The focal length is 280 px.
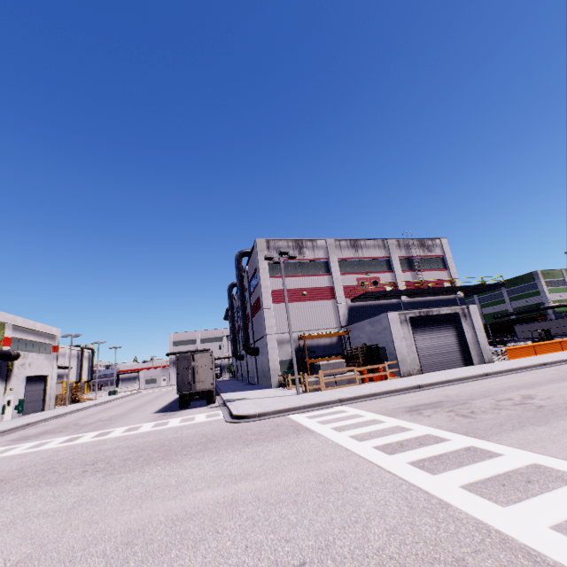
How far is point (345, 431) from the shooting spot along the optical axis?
9414 mm

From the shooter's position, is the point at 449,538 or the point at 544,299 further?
the point at 544,299

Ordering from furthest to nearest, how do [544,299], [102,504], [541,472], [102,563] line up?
1. [544,299]
2. [102,504]
3. [541,472]
4. [102,563]

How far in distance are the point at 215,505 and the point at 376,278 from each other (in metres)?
29.9

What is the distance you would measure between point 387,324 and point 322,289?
378 inches

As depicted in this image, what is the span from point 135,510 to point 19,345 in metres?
39.0

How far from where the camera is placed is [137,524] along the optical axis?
5.03m

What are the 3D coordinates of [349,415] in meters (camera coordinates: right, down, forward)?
(2.71, 5.43, 11.62)

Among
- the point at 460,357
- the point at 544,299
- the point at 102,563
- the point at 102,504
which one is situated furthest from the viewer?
the point at 544,299

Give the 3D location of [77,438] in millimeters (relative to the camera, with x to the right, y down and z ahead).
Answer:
(-10700, 8031, 14727)

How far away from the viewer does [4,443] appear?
16.1 meters

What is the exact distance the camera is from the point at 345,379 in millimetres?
19875

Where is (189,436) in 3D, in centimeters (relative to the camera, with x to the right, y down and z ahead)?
(-389, 631, 1170)

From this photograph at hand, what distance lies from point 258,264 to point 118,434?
61.1 feet

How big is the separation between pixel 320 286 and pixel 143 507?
25.9 m

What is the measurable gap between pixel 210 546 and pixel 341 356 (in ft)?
77.3

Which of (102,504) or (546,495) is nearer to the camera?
(546,495)

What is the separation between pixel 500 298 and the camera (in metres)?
72.1

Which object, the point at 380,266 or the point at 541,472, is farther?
the point at 380,266

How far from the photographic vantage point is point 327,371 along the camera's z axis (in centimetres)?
1947

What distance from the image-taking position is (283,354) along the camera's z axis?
27.3m

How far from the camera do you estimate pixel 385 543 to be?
146 inches

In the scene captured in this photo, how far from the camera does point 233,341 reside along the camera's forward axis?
44.6m
